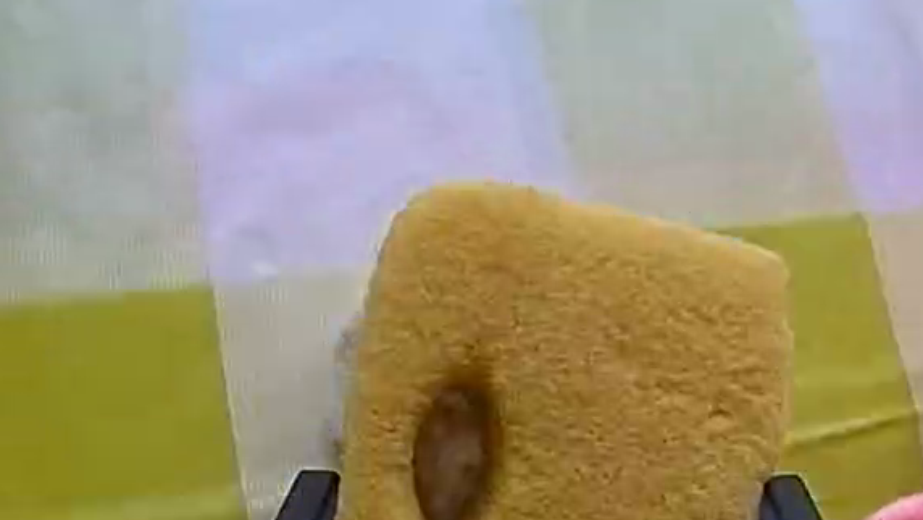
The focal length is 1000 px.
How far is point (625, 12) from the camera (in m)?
0.176
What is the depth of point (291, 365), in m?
0.135
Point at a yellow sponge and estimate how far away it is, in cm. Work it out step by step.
Position in the image: (565, 398)
Edges: (345, 458), (757, 501)
Apparent size = √((757 − 345)² + (501 − 458)²) = 414 px
Actual size ≈ 4.8 cm
Depth = focal length × actual size / apparent size = 1000 × 4.8 / 414 = 11.6 cm
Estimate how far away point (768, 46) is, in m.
0.185
